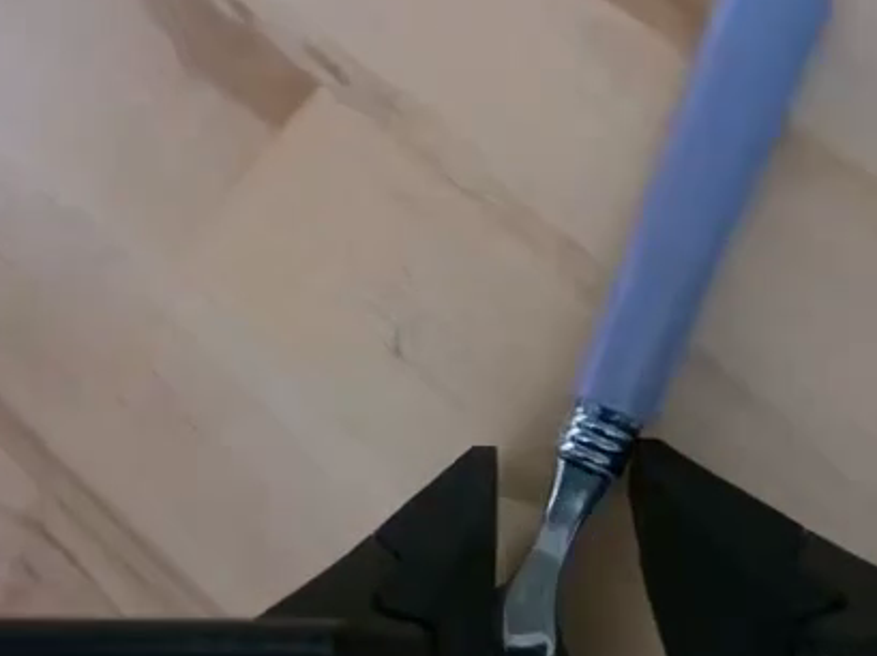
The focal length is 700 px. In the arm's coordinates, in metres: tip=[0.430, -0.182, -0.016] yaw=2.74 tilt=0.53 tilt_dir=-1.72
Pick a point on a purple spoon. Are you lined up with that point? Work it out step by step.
Purple spoon: at (663, 307)
Where the gripper would land: (575, 478)
Offset right in the picture ≈ 0.013 m
Offset up in the picture ≈ 0.022 m
Picture right, in the arm's axes = (cos(yaw), sin(yaw)) = (cos(2.74), sin(2.74)) = (-0.920, 0.391)
Picture up, in the arm's axes = (-sin(yaw), cos(yaw)) = (-0.391, -0.920)
Move = offset right * picture right + offset up * picture up = 0.013 * (-0.920, 0.391) + 0.022 * (-0.391, -0.920) = (-0.021, -0.015) m
Target = tip + move = (0.430, -0.182) + (-0.021, -0.015) = (0.409, -0.197) m
Distance to move = sqrt((-0.021)^2 + (-0.015)^2) = 0.026 m
Lined up (within 0.02 m)? 0.026 >= 0.02, so no
